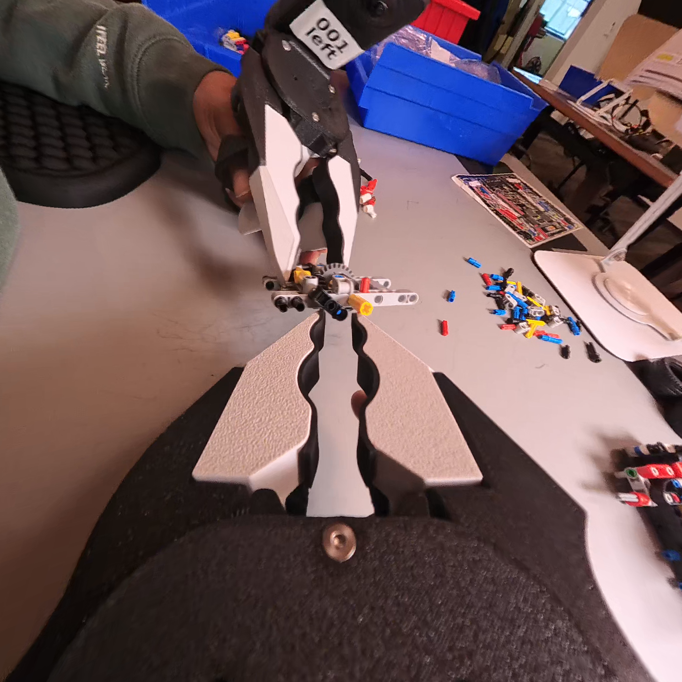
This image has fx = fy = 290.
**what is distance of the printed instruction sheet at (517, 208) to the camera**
About 452 mm

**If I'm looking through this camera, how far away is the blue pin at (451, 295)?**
About 275 mm

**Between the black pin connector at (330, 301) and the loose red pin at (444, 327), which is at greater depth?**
The loose red pin

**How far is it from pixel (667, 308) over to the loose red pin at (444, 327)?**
About 393 mm

